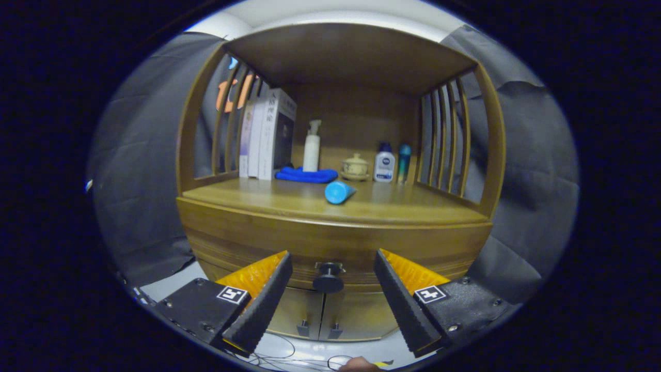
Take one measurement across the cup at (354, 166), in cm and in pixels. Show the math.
Real size ≈ 7.1 cm
Edges: (342, 165), (368, 168)
Size in the image = √((368 − 342)² + (168 − 165)²) = 26 px
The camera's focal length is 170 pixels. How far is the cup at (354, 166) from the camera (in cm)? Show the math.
Depth = focal length × real size / size in the image = 170 × 7.1 / 26 = 46.4 cm
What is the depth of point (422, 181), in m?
0.469
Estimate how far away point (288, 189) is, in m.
0.295
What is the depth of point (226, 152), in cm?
31.8
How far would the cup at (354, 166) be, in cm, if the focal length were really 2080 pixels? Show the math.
Depth = focal length × real size / size in the image = 2080 × 7.1 / 26 = 568.0 cm
